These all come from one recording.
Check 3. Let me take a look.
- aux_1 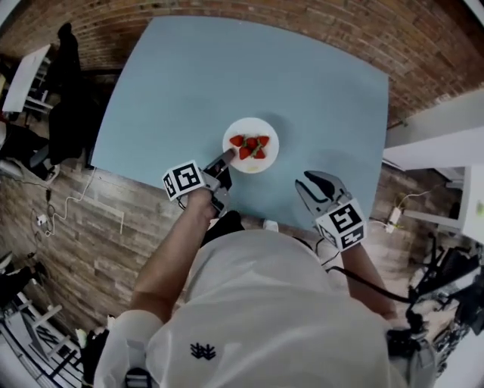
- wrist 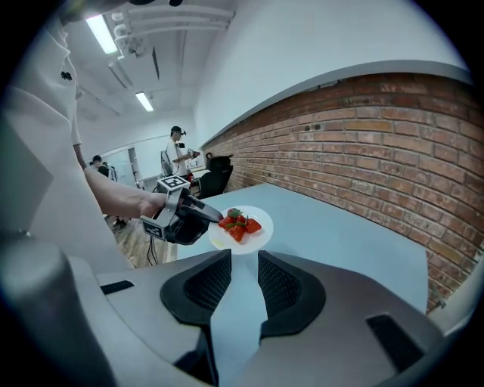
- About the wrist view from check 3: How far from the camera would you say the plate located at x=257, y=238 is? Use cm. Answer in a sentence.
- I'd say 23.6 cm.
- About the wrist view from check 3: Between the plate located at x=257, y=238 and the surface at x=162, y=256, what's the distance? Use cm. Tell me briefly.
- Estimated: 155.5 cm.
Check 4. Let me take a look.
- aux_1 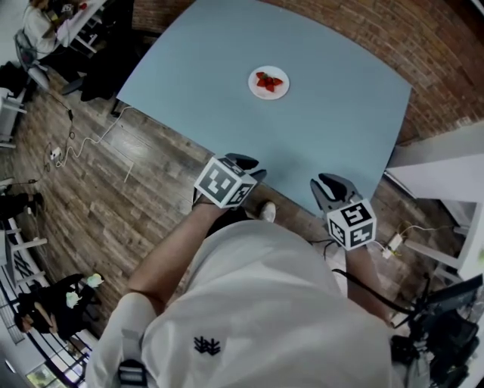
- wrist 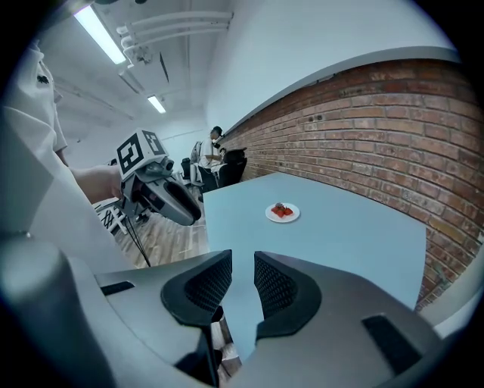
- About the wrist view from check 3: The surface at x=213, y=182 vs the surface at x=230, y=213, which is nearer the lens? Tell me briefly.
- Looks like the surface at x=230, y=213.
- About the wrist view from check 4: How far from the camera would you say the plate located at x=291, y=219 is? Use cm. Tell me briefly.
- Close to 43.1 cm.
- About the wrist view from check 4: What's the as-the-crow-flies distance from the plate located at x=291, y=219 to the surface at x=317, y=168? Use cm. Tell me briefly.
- Looks like 50.7 cm.
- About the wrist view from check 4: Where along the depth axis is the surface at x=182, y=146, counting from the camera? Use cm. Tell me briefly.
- Close to 393.5 cm.
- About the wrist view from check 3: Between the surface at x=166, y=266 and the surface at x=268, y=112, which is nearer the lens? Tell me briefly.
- the surface at x=166, y=266
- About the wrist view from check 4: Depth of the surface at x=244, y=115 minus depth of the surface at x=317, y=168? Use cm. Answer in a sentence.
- The surface at x=244, y=115 is 45.8 cm farther back.
